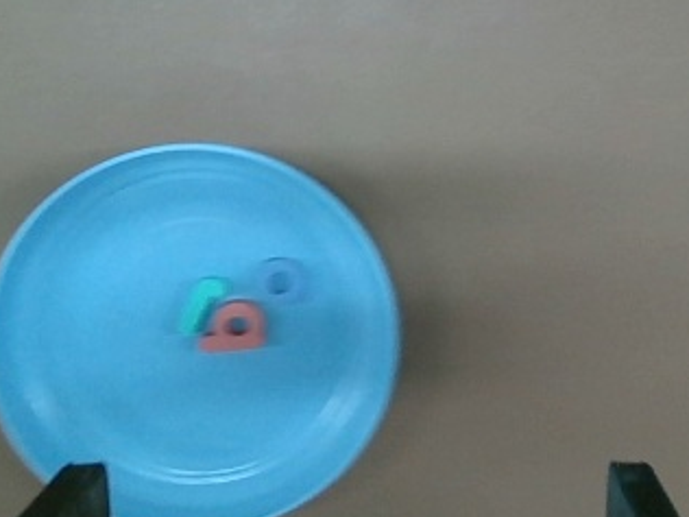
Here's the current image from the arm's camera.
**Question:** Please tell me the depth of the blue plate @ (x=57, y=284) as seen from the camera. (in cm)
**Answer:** 43.6 cm

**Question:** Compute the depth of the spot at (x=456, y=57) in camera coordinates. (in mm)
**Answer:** 430 mm

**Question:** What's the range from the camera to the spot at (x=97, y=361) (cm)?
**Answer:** 44.8 cm

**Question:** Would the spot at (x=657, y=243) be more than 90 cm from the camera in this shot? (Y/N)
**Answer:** N

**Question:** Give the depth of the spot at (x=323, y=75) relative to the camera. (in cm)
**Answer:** 42.9 cm

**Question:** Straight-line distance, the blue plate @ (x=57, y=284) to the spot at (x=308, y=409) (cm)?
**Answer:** 14.1 cm

